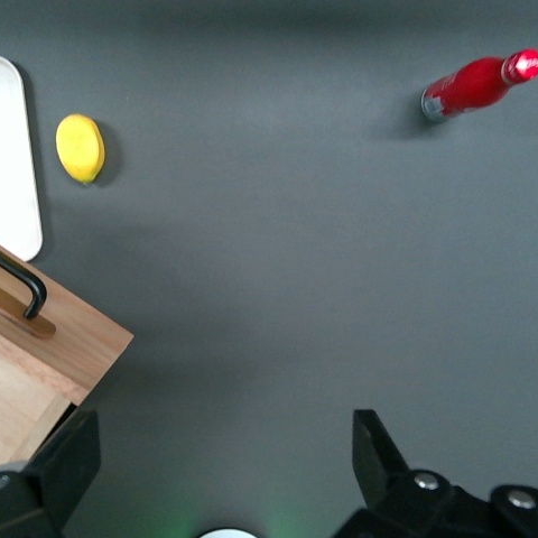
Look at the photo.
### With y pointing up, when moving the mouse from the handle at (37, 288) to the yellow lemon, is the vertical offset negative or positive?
positive

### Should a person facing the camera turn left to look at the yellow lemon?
no

